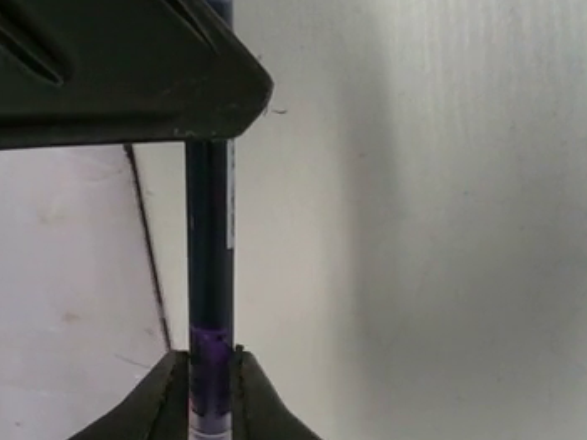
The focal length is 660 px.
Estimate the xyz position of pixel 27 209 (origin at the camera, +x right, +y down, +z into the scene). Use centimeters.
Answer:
(-17.2, -0.7, 41.4)

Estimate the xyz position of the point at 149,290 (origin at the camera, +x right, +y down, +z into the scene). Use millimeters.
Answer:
(-83, 40, 370)

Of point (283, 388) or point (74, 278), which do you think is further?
point (74, 278)

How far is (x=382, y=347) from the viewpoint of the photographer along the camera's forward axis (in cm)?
30.2

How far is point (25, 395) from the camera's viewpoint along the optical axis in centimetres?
45.9

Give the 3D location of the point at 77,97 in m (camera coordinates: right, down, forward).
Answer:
(-0.034, -0.019, 0.102)

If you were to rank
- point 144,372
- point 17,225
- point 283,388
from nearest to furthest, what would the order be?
1. point 283,388
2. point 144,372
3. point 17,225

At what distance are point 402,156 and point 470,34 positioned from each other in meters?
0.05

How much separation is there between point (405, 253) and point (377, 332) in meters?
0.04

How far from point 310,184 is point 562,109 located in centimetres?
10.9

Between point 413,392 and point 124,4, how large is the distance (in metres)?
0.24

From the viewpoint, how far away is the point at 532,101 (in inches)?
9.94

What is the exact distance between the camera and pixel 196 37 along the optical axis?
0.11 m

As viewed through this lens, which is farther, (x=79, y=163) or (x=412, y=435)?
(x=79, y=163)

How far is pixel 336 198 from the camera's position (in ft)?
0.98

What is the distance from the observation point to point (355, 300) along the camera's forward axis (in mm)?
305

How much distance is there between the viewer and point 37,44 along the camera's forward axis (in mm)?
98

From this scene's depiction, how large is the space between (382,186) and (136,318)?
0.17 meters

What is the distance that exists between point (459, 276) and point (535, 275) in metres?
0.03

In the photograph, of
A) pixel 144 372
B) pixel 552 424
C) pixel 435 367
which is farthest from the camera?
pixel 144 372

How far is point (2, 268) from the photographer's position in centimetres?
44.2

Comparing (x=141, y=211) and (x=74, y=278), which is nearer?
(x=141, y=211)

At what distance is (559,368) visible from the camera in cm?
26.2
